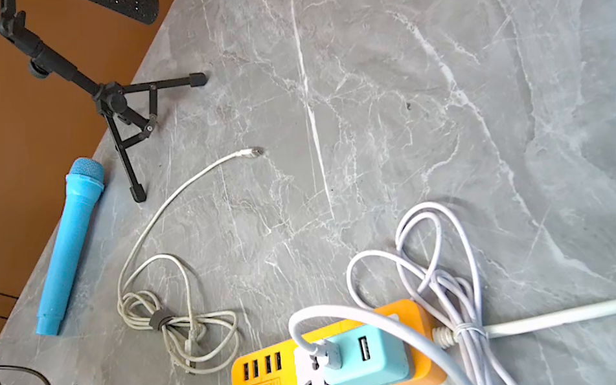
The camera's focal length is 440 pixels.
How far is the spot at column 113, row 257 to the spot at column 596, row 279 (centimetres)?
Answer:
52.0 cm
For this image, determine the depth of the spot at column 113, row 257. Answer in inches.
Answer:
21.9 in
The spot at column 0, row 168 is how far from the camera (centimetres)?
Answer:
66.8 cm
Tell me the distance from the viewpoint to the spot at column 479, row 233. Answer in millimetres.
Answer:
305 mm
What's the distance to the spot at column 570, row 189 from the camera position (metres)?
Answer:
0.286 m
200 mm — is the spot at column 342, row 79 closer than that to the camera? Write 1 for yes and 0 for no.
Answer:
0
